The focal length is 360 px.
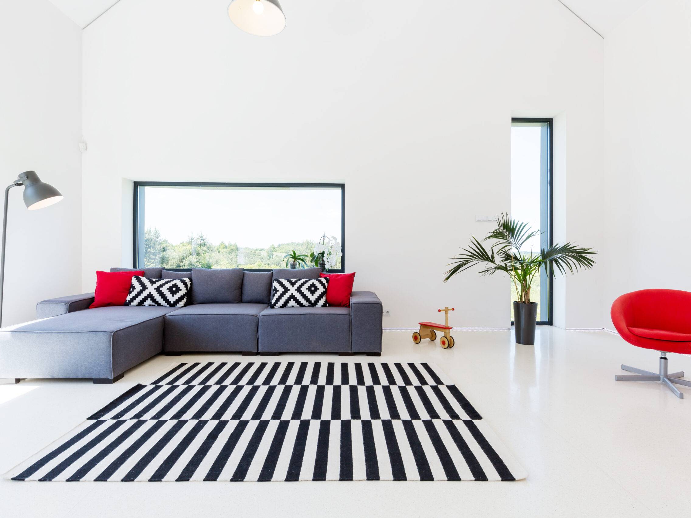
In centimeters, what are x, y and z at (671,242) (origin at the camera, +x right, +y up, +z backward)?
(339, 17, -364)

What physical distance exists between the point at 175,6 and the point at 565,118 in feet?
16.9

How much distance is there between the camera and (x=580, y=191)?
14.9ft

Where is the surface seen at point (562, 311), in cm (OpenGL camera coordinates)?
(285, -69, -462)

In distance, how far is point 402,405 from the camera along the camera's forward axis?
2.28 metres

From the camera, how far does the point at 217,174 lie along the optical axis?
458 cm

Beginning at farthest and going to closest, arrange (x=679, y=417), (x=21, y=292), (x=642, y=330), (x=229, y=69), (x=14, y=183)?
(x=229, y=69), (x=21, y=292), (x=14, y=183), (x=642, y=330), (x=679, y=417)

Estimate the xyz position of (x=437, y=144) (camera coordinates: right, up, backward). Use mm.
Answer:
(1177, 1456, -4532)

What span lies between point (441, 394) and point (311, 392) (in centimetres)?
90

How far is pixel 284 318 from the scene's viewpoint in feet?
11.3

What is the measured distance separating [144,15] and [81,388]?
4.45 m

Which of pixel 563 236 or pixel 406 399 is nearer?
pixel 406 399

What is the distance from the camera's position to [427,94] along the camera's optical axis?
14.9 feet

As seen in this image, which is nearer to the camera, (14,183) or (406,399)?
(406,399)

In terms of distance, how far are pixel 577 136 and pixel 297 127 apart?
142 inches

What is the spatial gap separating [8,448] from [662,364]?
162 inches

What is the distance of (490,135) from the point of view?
4.53 m

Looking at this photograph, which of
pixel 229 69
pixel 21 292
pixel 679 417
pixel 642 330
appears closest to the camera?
pixel 679 417

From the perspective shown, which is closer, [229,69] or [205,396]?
[205,396]

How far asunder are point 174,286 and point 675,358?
16.8 ft

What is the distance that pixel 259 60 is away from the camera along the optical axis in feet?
14.8

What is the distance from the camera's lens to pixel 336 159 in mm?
4552

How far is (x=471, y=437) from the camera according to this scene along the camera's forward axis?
6.08 feet
